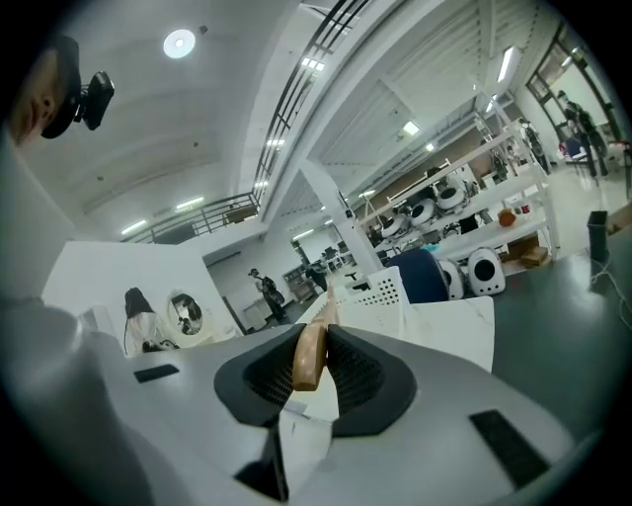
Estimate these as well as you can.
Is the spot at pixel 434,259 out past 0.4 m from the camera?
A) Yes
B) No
A

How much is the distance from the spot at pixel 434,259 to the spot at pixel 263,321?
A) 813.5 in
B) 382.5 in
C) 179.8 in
C

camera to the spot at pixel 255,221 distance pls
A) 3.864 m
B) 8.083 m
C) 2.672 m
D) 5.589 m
A

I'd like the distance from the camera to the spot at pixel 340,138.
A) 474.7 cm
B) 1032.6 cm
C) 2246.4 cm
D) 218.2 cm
D

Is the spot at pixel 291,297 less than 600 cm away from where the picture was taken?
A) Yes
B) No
A

